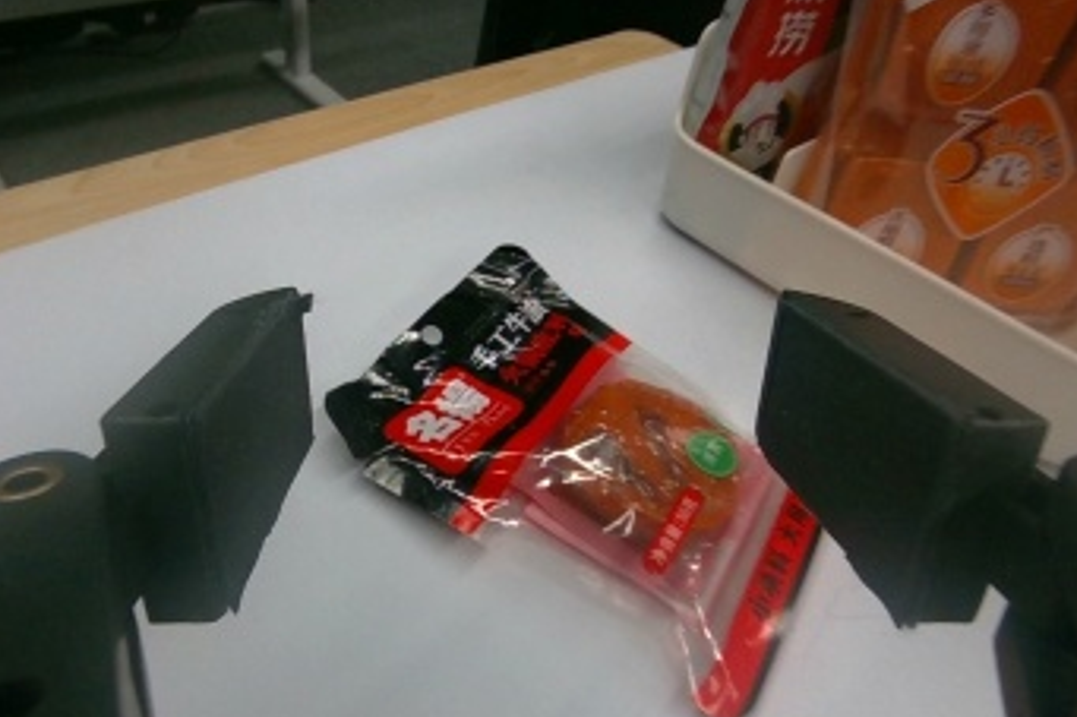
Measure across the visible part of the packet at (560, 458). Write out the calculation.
Real size: about 15.5 cm
Edges: (407, 333), (776, 635)
Size in the image = sqrt((776 - 407)^2 + (635 - 333)^2) = 477 px
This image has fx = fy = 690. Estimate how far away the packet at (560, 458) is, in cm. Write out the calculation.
Depth = focal length * real size / size in the image = 690 * 15.5 / 477 = 22.4 cm
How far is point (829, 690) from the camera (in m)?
0.198
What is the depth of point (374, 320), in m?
0.277
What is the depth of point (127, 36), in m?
1.852
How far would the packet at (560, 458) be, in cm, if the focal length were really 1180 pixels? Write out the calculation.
Depth = focal length * real size / size in the image = 1180 * 15.5 / 477 = 38.3 cm
